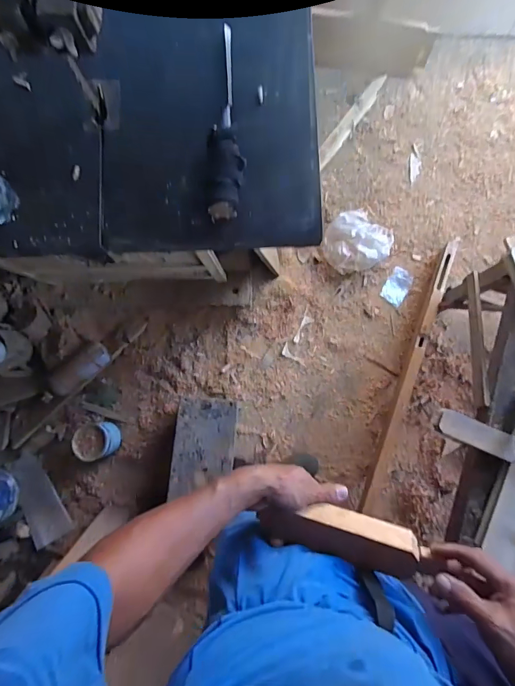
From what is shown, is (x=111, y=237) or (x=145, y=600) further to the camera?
(x=111, y=237)

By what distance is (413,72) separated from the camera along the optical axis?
1.488 meters

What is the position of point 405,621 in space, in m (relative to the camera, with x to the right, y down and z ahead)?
(0.156, 0.294, 0.412)

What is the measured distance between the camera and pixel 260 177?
1.734 feet

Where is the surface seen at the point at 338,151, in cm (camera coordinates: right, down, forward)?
(30.6, -72.0, 146.9)

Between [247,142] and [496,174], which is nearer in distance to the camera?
[247,142]

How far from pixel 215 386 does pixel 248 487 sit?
0.902 metres

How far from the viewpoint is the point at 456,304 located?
3.918 feet

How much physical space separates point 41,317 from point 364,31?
1.544 meters

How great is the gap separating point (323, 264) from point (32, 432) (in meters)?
1.173

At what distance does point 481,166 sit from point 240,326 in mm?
1103

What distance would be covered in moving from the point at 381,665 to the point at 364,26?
71.88 inches

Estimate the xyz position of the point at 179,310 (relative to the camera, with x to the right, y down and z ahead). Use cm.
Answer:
(-26.8, -11.3, 134.3)

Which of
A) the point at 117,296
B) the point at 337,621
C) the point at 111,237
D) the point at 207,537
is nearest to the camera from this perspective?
the point at 337,621

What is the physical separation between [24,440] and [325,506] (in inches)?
47.95

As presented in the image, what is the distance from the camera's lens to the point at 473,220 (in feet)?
4.729

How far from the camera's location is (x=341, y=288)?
1400 millimetres

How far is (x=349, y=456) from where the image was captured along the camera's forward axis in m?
1.308

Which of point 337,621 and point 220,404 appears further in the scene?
point 220,404

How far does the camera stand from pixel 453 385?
133.3cm

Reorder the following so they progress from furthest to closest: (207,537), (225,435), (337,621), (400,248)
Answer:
(400,248) → (225,435) → (207,537) → (337,621)

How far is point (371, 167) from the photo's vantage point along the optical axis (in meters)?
1.463

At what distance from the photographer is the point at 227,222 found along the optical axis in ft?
1.726
